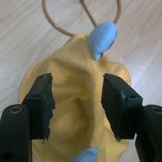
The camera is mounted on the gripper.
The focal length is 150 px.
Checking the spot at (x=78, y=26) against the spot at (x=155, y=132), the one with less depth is the spot at (x=155, y=132).
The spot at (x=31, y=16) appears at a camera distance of 275 mm.
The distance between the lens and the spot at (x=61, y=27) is 281 mm.
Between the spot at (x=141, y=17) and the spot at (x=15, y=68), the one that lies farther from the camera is the spot at (x=141, y=17).
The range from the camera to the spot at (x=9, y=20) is 265 mm.
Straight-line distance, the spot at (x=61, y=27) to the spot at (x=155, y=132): 262 mm.
